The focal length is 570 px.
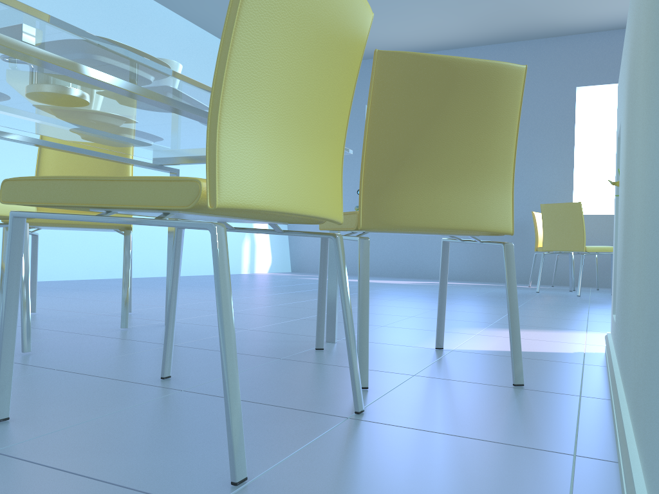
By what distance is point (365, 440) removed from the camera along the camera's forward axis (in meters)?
0.85

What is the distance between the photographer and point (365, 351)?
1179 millimetres

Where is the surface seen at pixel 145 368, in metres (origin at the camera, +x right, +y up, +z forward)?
(-0.42, -0.28, 1.30)

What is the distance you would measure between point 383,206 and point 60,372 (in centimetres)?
79

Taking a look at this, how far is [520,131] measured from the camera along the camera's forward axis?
5.87m

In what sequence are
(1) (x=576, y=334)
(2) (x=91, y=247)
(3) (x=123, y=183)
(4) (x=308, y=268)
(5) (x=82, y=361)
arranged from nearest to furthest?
1. (3) (x=123, y=183)
2. (5) (x=82, y=361)
3. (1) (x=576, y=334)
4. (2) (x=91, y=247)
5. (4) (x=308, y=268)

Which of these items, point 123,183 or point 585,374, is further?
point 585,374

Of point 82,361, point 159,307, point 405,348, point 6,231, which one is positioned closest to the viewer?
point 82,361

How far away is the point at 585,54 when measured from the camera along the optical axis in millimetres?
5629

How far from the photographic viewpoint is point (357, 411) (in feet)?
3.23

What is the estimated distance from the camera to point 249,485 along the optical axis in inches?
26.8

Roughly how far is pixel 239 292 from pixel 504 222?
2.53m

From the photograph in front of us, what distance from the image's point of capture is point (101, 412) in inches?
37.6

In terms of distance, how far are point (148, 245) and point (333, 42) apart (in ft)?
14.2

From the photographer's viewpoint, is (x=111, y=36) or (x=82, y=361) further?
(x=111, y=36)

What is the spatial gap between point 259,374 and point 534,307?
7.49ft

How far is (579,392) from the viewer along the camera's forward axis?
1202mm

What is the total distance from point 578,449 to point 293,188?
0.57m

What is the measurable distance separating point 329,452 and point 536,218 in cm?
487

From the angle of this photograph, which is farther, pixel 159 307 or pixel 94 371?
pixel 159 307

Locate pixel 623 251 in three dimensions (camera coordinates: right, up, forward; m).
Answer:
(0.56, -0.01, 1.09)

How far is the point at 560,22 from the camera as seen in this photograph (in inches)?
212

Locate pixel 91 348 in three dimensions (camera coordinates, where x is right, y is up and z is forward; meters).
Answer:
(-0.64, -0.27, 1.53)
